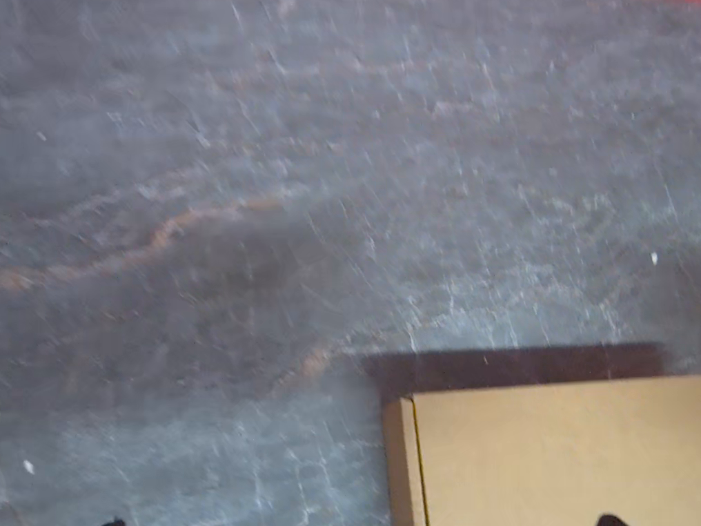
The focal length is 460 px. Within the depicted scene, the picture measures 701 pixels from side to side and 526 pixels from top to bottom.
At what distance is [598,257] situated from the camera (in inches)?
13.42

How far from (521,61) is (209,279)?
1.025ft

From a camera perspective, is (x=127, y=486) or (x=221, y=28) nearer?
(x=127, y=486)

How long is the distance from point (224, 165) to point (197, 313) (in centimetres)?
9.4

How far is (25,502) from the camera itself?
0.214 meters

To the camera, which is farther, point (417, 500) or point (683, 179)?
point (683, 179)

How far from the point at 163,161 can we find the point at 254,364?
0.435ft

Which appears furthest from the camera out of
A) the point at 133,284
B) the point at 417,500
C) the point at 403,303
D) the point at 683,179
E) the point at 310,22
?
the point at 683,179

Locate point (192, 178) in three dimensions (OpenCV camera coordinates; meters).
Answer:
(-0.098, -0.049, 0.294)

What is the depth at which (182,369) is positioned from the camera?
25.0 centimetres

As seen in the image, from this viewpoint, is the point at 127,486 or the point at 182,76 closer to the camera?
the point at 127,486

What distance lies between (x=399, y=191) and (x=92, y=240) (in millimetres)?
192

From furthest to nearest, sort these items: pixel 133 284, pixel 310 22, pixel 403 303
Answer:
pixel 310 22, pixel 403 303, pixel 133 284

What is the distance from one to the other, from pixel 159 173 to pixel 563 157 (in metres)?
0.299

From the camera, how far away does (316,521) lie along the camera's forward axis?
23.6 centimetres

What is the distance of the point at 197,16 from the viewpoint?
1.128ft

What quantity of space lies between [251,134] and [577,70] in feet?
0.968

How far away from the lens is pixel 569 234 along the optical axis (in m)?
0.343

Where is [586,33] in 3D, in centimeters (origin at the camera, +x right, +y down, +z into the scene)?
(22.1, -19.9, 43.7)

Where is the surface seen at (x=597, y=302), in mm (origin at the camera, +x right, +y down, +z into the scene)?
(175, 27, 325)

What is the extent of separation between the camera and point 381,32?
1.241 feet

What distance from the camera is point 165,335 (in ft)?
0.838

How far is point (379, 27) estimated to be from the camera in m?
0.380
